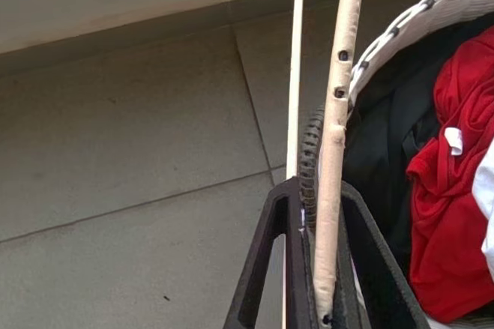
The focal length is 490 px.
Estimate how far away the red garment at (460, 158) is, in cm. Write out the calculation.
Actual size ≈ 29.2 cm
Edges: (443, 320), (473, 38)
Size in the image = sqrt((473 - 443)^2 + (320 - 38)^2) = 284 px
Distance = focal length * actual size / size in the image = 490 * 29.2 / 284 = 50.4 cm
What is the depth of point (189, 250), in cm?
79.8
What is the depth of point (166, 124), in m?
0.817
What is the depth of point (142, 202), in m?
0.803
